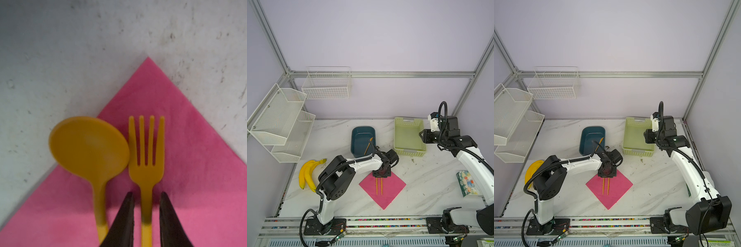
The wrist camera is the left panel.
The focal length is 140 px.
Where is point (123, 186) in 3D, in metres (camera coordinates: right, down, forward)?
(0.001, 0.039, 0.095)

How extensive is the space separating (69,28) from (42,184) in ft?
0.290

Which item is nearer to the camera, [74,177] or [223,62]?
[223,62]

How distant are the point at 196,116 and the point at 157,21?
0.171ft

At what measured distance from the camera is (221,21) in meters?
0.063

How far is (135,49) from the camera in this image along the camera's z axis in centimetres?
7.3

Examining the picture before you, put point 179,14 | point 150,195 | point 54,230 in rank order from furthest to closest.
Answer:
1. point 54,230
2. point 150,195
3. point 179,14

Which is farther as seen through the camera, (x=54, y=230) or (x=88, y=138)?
(x=54, y=230)

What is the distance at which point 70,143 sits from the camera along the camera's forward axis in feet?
0.250

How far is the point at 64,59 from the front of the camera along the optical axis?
8.1 cm

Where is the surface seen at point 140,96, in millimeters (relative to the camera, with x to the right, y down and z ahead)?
(10, -14, 77)

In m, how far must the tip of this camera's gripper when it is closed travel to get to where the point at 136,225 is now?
0.024

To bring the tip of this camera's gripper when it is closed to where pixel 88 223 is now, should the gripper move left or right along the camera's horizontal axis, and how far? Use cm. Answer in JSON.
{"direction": "left", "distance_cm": 4.0}

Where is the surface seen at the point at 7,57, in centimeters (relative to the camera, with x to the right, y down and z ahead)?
(-5.9, -3.2, 8.5)

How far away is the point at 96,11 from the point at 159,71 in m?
0.041

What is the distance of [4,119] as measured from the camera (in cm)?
9.5

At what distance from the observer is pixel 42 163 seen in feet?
0.331

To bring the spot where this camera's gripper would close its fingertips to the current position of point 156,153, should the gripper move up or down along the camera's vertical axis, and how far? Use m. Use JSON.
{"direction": "up", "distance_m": 0.033}

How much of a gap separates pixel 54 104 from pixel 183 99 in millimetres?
74

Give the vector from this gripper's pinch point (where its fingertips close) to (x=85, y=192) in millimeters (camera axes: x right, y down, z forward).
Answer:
(-40, -7, 6)

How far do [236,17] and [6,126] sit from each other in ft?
0.462

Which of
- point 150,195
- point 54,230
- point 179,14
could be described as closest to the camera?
point 179,14

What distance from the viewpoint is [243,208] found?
0.088 m

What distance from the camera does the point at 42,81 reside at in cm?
8.6

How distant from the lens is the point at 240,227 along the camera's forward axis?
9.3 centimetres

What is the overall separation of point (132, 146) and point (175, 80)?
43 mm

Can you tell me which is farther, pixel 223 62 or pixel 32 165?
pixel 32 165
